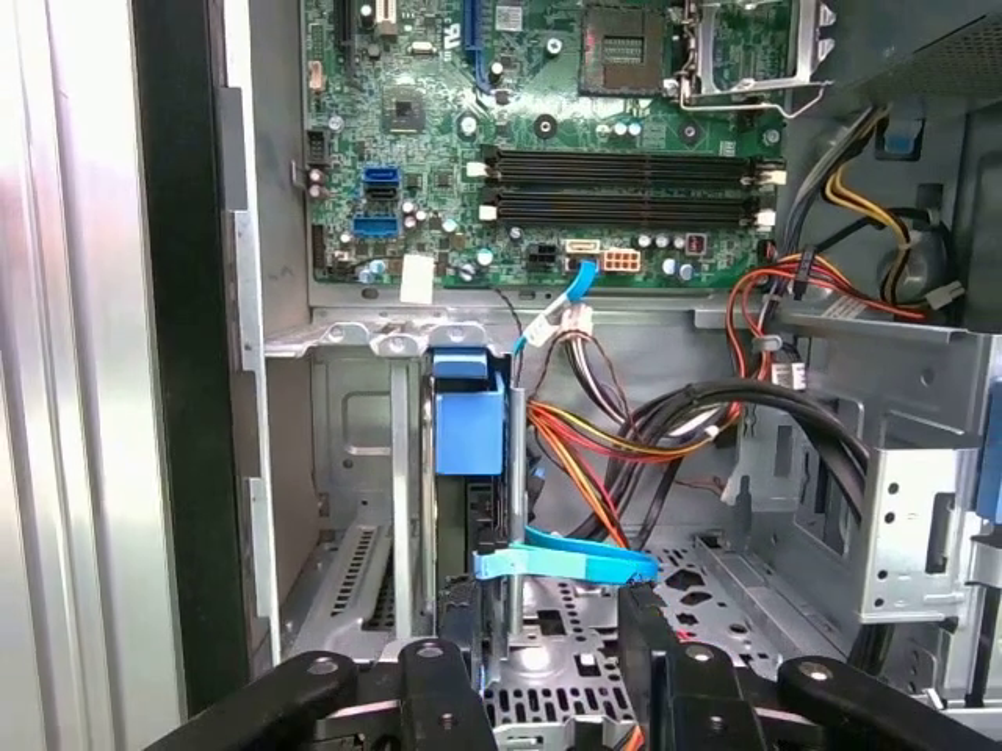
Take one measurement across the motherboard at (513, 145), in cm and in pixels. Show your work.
True span ≈ 24.5 cm
Opposite edges: (306, 145), (780, 145)
Apparent span = 780 − 306 = 474 px
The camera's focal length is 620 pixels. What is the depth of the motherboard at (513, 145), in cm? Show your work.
Distance = focal length × true span ÷ apparent span = 620 × 24.5 ÷ 474 = 32.0 cm
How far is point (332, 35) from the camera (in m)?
0.304
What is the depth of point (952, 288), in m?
0.340
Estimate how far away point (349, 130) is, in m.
0.312
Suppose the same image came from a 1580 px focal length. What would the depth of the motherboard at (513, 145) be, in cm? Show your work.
Distance = focal length × true span ÷ apparent span = 1580 × 24.5 ÷ 474 = 81.7 cm
